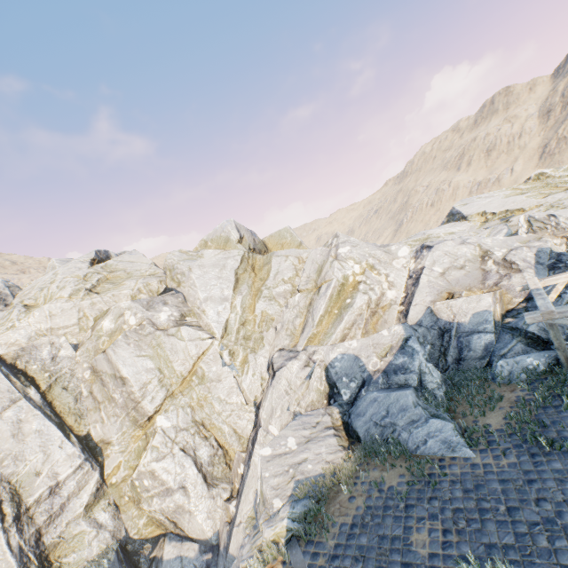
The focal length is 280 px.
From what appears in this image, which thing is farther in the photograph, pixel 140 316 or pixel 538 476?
pixel 140 316

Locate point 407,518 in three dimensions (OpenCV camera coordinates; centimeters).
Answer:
(275, 521, 630)

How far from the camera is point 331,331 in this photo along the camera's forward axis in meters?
14.4

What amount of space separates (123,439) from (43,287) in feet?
44.5

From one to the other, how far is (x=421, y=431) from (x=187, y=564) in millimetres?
13639

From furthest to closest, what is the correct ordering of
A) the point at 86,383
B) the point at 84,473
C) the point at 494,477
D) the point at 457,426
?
the point at 86,383
the point at 84,473
the point at 457,426
the point at 494,477

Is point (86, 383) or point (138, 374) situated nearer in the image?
point (138, 374)

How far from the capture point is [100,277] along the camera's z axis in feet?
75.9

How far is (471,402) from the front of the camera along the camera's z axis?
29.6ft

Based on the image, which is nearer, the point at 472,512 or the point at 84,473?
the point at 472,512

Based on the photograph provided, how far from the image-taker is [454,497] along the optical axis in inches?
250

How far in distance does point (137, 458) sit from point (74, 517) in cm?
375

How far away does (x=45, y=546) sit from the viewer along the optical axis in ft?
46.6

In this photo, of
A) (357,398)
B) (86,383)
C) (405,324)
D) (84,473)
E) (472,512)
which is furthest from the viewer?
(86,383)

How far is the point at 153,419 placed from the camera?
54.4ft

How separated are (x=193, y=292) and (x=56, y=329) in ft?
32.2

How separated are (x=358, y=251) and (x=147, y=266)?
59.1ft

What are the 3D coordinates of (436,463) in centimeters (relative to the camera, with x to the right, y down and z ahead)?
(392, 463, 732)

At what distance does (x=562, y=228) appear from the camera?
13.5m

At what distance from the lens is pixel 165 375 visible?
17.5 m

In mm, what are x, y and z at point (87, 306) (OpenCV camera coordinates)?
(-14211, 1636, 20531)

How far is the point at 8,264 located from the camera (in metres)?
73.1

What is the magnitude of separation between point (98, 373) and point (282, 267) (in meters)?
14.0
